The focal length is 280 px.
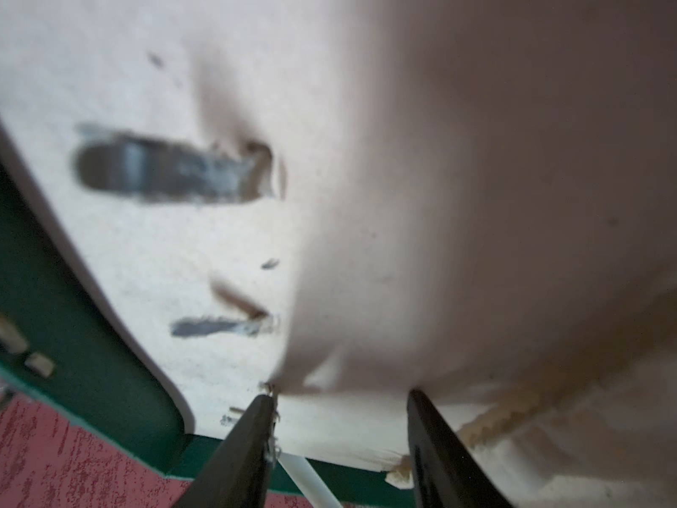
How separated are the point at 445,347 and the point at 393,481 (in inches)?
4.20

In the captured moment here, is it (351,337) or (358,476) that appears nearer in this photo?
(351,337)

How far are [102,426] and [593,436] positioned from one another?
0.139 m

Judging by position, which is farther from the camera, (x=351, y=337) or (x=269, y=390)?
(x=269, y=390)

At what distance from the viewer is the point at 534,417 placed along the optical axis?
0.076 metres

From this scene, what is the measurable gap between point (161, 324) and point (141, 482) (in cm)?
70.7

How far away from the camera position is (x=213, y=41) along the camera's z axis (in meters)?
0.034

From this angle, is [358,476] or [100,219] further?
[358,476]

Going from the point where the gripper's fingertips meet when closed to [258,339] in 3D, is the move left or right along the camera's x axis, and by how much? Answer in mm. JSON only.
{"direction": "left", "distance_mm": 21}

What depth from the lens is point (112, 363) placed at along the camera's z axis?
0.083m

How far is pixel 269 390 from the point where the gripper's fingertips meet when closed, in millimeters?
24

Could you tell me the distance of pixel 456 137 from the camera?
1.42 inches

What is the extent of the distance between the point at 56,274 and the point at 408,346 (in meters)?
0.080

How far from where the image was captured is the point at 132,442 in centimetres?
10.5

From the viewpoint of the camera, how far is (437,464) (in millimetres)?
73

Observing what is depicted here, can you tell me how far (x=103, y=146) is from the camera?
42 mm

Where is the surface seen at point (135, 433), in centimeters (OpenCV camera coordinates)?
(-7.5, 6.1, 10.5)

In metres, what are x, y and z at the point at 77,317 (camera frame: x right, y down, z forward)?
(-0.063, 0.014, 0.068)

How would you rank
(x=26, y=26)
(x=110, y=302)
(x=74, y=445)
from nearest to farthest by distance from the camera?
(x=26, y=26), (x=110, y=302), (x=74, y=445)

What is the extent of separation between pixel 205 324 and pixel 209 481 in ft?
0.103

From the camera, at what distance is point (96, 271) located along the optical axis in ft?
0.202

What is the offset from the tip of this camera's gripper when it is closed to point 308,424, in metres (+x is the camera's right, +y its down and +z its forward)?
(-0.012, 0.017, 0.022)

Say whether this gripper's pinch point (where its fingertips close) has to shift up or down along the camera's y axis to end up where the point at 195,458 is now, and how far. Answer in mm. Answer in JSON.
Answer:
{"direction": "down", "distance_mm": 45}

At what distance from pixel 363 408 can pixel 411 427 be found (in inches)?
0.68

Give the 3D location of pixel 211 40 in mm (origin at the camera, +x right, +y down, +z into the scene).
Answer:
(-15, -24, 33)

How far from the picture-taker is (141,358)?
3.55 inches

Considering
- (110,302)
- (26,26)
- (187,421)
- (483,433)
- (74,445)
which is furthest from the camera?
(74,445)
